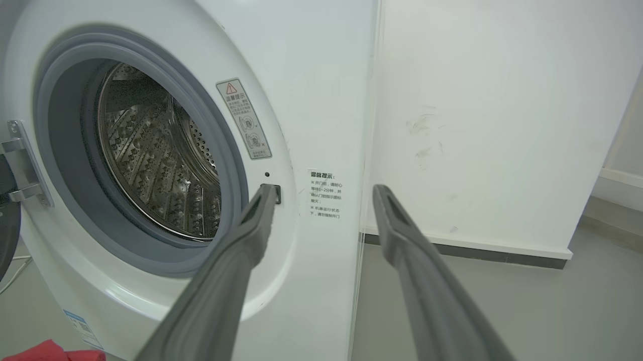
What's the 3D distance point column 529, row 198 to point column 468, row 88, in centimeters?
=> 39.5 cm
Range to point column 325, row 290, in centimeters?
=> 28.4 cm
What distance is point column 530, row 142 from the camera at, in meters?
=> 0.700 m
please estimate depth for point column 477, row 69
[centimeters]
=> 67.3 cm
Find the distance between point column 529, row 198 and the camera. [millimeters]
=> 750 mm
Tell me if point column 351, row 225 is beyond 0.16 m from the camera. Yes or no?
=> yes
